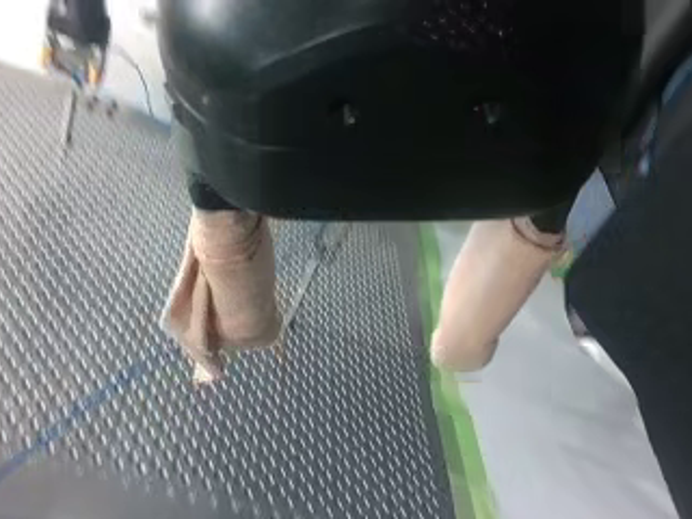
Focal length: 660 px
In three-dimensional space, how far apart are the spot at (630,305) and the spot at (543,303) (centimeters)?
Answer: 13.7 cm
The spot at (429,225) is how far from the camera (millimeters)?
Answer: 1179 mm
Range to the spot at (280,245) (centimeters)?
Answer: 94.0 cm
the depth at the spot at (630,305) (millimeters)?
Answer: 1081 mm
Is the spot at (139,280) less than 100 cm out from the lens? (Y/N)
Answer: Y
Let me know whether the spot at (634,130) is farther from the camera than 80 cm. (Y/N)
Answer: Y
